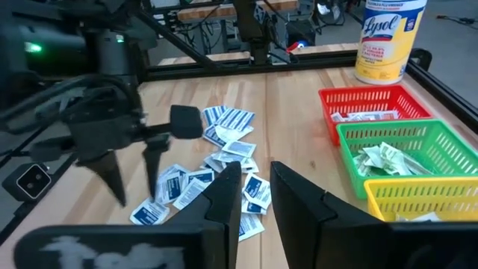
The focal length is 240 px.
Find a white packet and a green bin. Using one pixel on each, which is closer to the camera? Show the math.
White packet: pixel (251, 227), depth ≈ 31.4 cm
Green bin: pixel (423, 137), depth ≈ 37.0 cm
Comparison: 31.4 < 37.0
Closer to the camera: white packet
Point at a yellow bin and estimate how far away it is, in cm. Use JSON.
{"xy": [411, 197], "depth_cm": 28.6}
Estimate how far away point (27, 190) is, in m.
0.378
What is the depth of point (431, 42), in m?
2.901
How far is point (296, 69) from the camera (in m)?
0.686
